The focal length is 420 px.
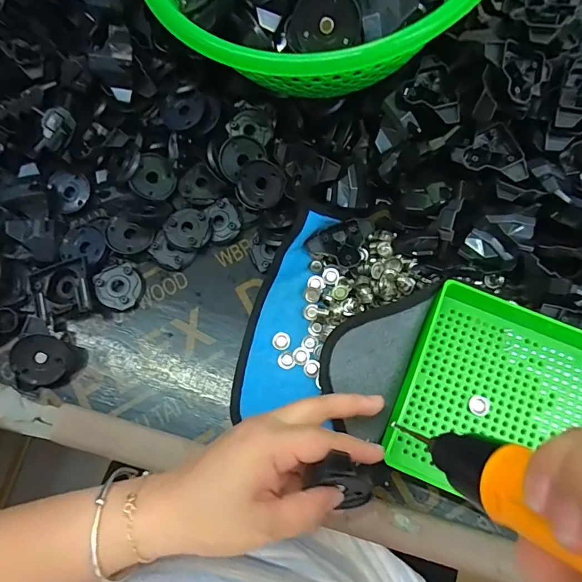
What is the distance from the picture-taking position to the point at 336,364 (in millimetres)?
337

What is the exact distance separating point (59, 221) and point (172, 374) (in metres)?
0.184

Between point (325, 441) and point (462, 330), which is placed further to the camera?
point (462, 330)

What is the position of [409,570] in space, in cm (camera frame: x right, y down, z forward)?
(10.7, 25.3, 37.6)

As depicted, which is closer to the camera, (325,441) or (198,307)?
(325,441)

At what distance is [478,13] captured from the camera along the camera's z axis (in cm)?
33.6

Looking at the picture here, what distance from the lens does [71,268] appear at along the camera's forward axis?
368 mm

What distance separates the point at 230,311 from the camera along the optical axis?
1.212 feet

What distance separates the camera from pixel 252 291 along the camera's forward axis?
373 mm

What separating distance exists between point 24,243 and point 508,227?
1.323 feet

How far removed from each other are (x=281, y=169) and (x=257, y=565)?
0.308 m

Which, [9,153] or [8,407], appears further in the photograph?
[9,153]

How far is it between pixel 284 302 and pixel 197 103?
202mm

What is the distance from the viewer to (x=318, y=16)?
26.5 centimetres

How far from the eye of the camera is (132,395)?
13.70 inches

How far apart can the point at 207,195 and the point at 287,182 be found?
0.079 metres

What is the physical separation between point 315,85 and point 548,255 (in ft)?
0.741

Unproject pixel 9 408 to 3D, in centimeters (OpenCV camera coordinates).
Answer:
(-23.0, 9.6, 33.9)

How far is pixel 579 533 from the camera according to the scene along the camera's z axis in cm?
12.7

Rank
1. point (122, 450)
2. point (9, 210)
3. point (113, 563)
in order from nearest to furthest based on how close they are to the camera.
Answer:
point (113, 563) < point (122, 450) < point (9, 210)

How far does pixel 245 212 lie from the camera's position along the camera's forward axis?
0.394 meters

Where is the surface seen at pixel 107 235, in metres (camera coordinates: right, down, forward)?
(-0.165, -0.050, 0.371)

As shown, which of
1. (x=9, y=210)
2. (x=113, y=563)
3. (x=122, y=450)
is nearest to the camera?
(x=113, y=563)
